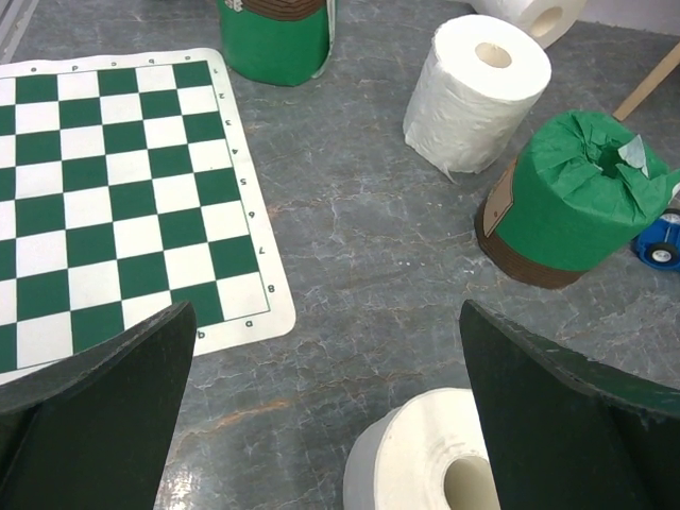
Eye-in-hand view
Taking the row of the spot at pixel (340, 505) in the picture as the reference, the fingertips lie above it.
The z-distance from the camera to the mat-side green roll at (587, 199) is 33.3 cm.
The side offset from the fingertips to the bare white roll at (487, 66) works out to 13.9 cm right.
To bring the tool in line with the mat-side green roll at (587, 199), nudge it right.
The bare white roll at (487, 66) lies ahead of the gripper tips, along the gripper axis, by 30.7 cm.
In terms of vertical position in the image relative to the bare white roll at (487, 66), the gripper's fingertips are further down.
